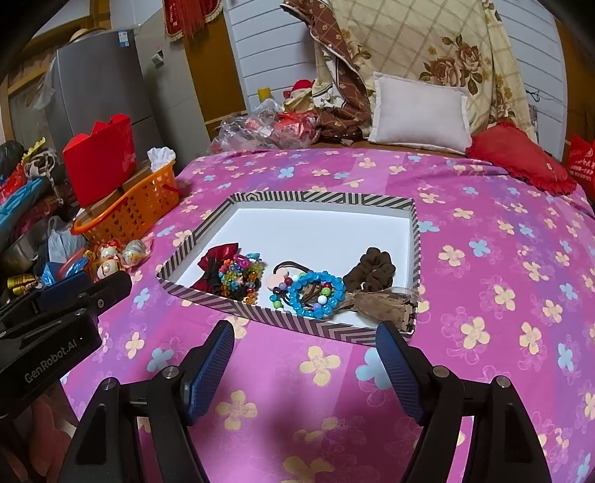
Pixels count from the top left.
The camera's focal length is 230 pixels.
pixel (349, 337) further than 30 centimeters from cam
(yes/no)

No.

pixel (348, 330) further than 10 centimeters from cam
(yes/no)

Yes.

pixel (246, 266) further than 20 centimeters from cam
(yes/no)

Yes.

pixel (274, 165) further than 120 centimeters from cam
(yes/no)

No.

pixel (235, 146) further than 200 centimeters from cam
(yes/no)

No.

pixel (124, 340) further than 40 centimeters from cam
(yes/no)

No.

